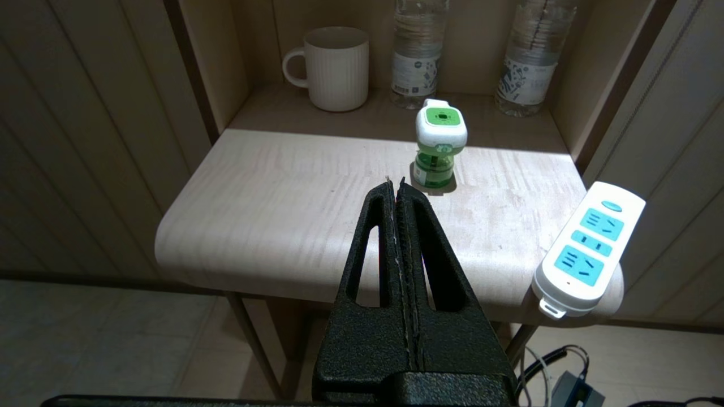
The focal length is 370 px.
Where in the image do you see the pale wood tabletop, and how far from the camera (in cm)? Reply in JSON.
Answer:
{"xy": [282, 214], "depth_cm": 39.8}

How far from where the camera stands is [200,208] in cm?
40.4

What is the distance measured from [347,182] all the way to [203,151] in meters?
0.459

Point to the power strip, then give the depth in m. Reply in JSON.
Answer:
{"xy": [588, 249], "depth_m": 0.324}

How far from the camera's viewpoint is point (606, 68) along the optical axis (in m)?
0.402

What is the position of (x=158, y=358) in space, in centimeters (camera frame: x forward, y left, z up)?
(102.4, 57.5, -42.1)

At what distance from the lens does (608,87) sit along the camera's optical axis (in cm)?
39.5

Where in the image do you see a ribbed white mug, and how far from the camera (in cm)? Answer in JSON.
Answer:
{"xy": [334, 67], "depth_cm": 50.1}

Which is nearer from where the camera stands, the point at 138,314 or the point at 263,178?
the point at 263,178

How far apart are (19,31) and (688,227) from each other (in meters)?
1.361

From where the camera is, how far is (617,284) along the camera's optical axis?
340 millimetres

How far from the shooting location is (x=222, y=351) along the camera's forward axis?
103.5 centimetres

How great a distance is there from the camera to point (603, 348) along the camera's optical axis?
1.051 m

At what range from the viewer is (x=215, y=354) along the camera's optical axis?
1.030 metres

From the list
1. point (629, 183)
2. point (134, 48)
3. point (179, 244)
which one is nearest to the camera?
point (179, 244)

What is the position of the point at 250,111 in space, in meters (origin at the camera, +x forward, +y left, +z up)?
(0.549, 0.168, 0.143)

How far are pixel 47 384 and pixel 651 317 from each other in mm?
1704

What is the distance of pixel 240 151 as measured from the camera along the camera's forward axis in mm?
477

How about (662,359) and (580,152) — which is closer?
(580,152)

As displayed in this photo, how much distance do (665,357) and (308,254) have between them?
1.180 meters
